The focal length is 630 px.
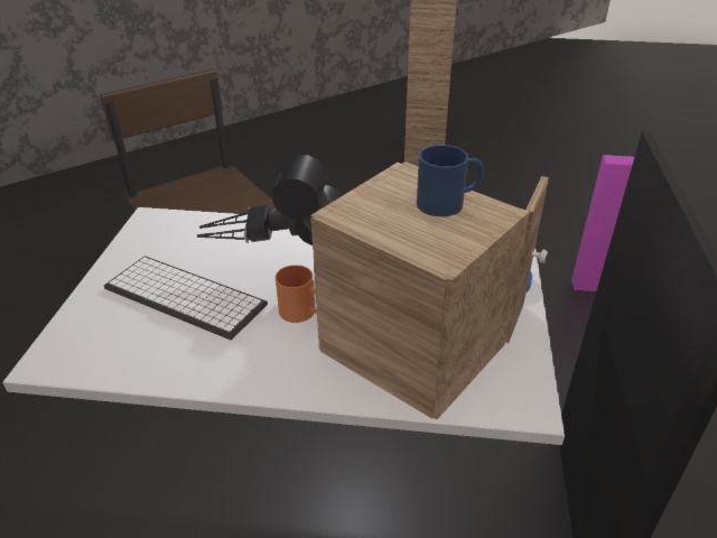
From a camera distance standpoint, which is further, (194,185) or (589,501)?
(194,185)

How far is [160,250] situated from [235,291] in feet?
0.93

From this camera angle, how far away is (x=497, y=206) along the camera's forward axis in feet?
3.67

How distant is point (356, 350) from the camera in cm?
120.1

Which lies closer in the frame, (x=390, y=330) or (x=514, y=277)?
(x=390, y=330)

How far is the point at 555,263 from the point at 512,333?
1.58 meters

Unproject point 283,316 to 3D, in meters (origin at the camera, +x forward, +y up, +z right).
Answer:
(1.360, -0.102, -0.159)

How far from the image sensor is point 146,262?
150.6 cm

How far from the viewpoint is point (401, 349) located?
43.63 inches

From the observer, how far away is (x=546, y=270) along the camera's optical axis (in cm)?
275.1

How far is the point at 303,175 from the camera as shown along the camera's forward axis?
128.8 cm

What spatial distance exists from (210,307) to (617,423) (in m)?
0.96

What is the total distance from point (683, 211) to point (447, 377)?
1.769 ft

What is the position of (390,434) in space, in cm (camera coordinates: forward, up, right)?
(206.3, -53.8, 10.4)

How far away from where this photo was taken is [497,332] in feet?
4.04

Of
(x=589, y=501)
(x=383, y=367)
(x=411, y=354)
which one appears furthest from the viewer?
(x=589, y=501)

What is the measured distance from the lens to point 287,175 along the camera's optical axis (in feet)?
4.24
